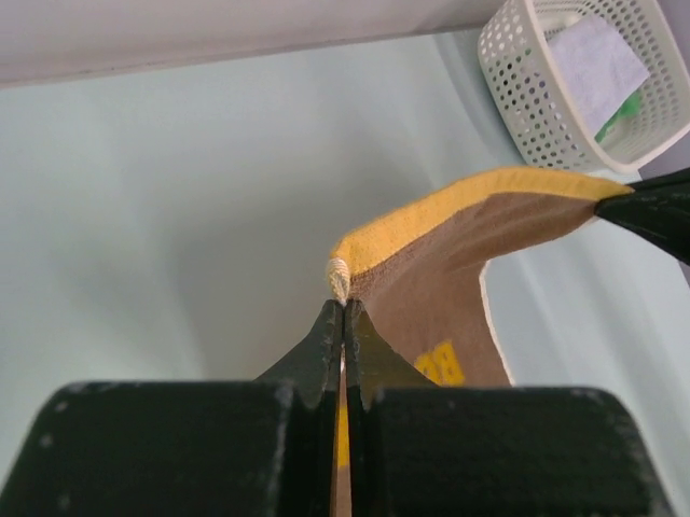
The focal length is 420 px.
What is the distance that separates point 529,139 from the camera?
0.434m

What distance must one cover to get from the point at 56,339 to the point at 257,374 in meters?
0.111

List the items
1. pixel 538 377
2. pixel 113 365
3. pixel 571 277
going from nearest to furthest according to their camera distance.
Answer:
pixel 113 365, pixel 538 377, pixel 571 277

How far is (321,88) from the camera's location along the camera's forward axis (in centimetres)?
35.1

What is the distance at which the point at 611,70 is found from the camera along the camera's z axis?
1.789 feet

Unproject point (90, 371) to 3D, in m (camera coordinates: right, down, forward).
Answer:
(-0.135, 0.064, 0.222)

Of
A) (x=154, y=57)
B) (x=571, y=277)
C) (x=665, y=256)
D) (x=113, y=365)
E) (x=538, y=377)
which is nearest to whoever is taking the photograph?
(x=113, y=365)

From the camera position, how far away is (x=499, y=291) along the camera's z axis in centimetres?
40.4

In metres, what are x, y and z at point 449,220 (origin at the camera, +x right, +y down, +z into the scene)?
(0.053, -0.016, 0.208)

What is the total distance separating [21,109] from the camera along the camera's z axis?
9.21 inches

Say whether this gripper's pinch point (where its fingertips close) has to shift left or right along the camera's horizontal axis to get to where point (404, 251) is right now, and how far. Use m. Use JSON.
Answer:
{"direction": "right", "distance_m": 0.029}

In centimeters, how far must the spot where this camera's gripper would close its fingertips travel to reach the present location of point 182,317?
14.1

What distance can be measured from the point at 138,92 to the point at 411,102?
24.4 centimetres

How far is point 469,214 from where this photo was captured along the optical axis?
0.741ft

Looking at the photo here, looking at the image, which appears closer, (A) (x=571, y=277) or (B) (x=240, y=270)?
(B) (x=240, y=270)

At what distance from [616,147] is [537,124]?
168 millimetres

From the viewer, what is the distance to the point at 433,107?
1.385ft

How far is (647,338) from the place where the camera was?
531 millimetres

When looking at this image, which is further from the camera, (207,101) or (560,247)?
(560,247)

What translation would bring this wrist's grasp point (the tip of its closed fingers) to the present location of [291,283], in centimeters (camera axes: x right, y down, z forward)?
(-3.4, 0.5, 14.5)

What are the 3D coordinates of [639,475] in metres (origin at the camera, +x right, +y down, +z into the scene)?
(0.021, 0.016, 0.028)

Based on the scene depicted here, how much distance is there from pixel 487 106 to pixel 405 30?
128 millimetres

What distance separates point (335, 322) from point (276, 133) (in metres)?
0.232

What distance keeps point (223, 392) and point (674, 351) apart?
0.721m

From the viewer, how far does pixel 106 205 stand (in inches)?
9.66

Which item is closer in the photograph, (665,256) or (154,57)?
(154,57)

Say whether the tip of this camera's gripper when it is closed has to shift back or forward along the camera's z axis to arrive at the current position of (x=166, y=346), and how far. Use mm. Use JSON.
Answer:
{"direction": "forward", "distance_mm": 94}
